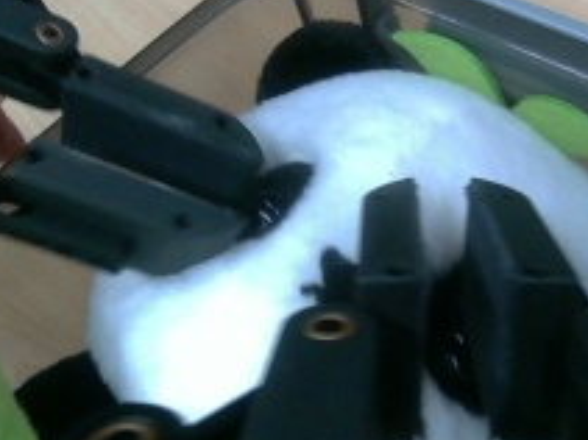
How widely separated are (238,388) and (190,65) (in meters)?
0.102

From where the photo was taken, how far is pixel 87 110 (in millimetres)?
116

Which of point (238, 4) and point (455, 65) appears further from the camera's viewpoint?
point (238, 4)

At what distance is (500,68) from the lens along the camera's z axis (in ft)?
0.427

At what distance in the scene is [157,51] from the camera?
16.3 cm

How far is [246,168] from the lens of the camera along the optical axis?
0.388 ft

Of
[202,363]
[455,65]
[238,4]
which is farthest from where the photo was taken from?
[238,4]

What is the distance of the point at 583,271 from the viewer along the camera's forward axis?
89 millimetres

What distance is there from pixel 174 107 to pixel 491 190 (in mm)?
63

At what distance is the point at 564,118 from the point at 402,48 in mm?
46

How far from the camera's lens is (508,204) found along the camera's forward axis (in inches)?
3.33

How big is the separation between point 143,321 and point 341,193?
0.048m

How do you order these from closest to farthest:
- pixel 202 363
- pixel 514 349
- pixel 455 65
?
pixel 514 349, pixel 202 363, pixel 455 65

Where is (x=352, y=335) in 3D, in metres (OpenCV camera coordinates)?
(0.007, 0.013, 0.069)

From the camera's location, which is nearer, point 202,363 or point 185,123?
point 202,363

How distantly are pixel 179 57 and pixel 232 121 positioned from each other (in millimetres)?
49

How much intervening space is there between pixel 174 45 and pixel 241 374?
10.3 cm

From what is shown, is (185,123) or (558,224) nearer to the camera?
(558,224)

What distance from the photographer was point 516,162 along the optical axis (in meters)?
0.095

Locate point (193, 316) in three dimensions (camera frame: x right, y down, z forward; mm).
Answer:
(-18, 17, 114)

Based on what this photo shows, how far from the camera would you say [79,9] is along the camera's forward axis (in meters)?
0.424

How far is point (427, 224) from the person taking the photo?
0.089m

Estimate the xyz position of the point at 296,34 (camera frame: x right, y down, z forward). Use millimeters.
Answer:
(1, -51, 167)
